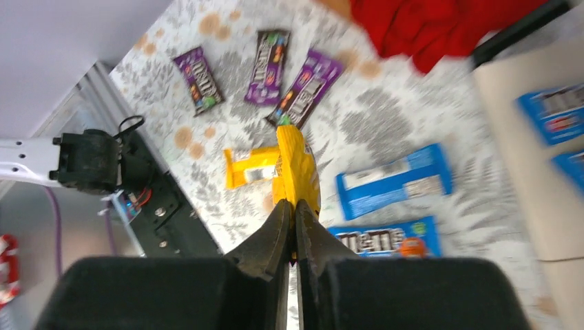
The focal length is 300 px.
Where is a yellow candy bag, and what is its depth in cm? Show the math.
Position in the image: (250, 164)
Edges: (251, 149), (253, 181)
Size in pixels = √((253 − 251)² + (181 − 149)²) = 32 px
Physical size ≈ 4.8 cm
Depth = focal length × physical size ÷ size in pixels = 300 × 4.8 ÷ 32 = 45.0 cm
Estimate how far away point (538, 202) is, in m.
0.31
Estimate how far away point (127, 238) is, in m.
0.52
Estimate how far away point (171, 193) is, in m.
0.50
